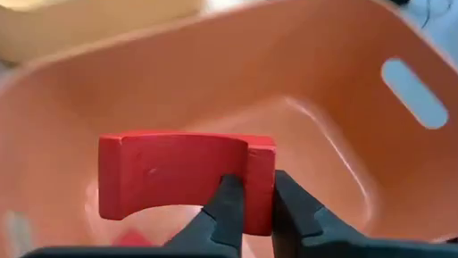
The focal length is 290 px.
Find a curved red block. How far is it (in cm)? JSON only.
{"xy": [163, 168], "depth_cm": 10.5}
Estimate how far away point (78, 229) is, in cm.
20.5
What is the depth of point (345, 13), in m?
0.209
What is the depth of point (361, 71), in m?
0.222
